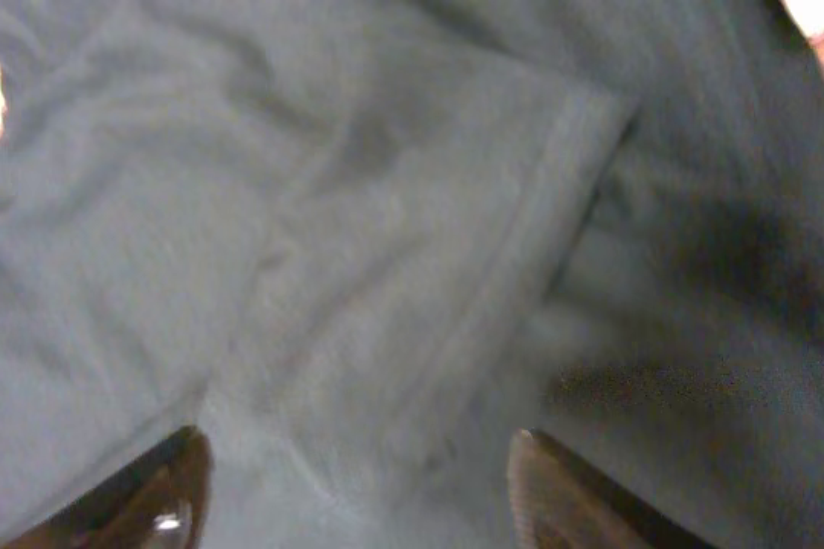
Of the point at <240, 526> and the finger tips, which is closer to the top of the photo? the finger tips
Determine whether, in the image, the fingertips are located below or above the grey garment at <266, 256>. below
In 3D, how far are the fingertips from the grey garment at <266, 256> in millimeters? ~119 millimeters
